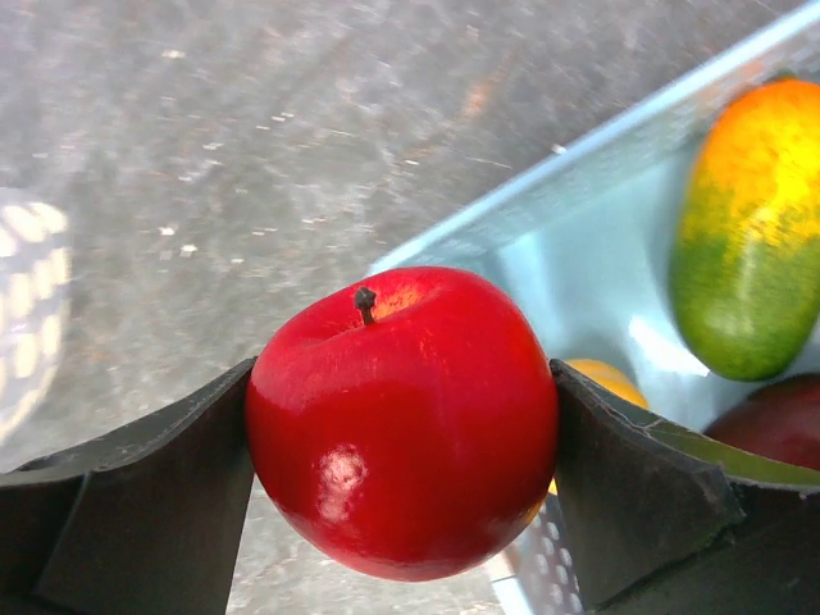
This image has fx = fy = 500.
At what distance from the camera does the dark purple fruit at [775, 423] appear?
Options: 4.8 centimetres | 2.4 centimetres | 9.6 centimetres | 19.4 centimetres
19.4 centimetres
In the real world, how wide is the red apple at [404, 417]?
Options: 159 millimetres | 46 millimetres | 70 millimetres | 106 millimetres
70 millimetres
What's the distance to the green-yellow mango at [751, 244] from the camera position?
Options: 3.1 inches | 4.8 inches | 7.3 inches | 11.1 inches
7.3 inches
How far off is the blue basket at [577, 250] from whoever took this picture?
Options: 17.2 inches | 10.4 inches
10.4 inches
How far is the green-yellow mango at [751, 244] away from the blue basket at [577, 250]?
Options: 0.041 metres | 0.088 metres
0.088 metres
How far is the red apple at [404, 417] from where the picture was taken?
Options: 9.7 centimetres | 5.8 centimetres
9.7 centimetres
